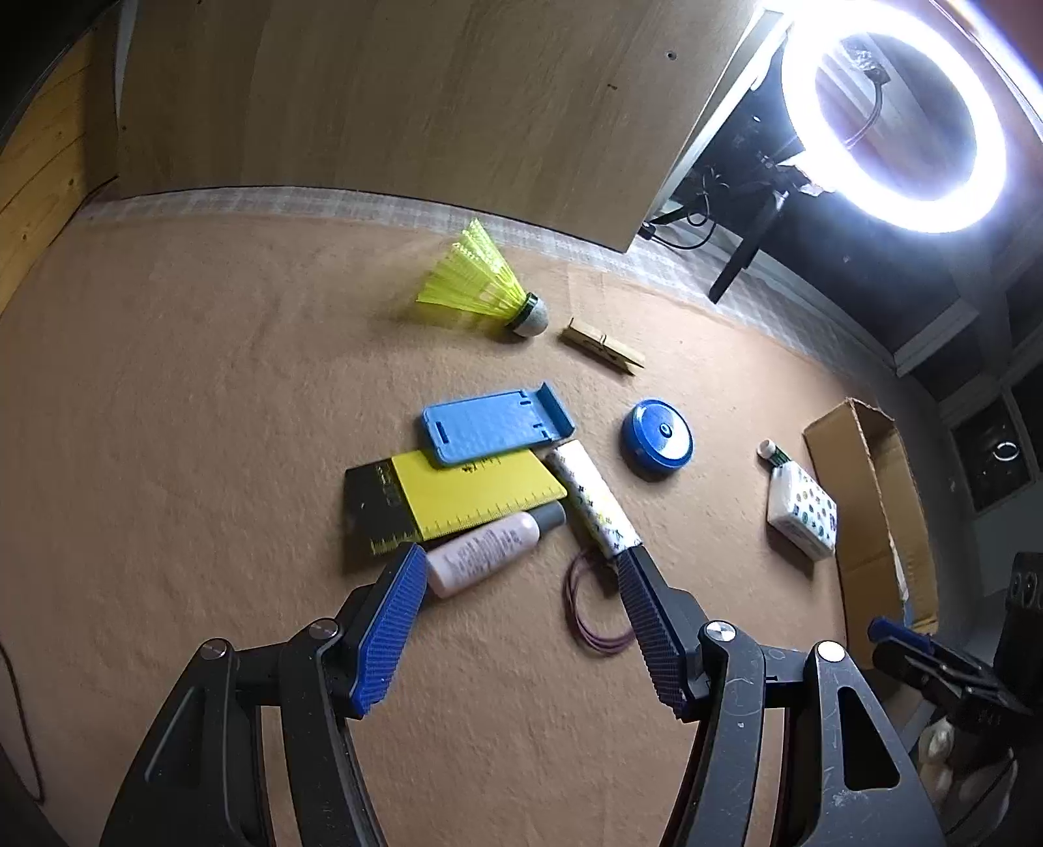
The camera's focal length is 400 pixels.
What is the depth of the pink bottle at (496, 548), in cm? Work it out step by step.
Actual span: about 2.0 cm
Endpoints: (485, 526), (506, 566)
Apparent span = sqrt((506 - 485)^2 + (566 - 526)^2) = 45 px
Distance = focal length * actual span / apparent span = 400 * 2.0 / 45 = 17.8 cm
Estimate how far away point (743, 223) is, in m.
0.469
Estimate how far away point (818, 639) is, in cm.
23.4
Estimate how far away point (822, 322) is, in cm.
55.4
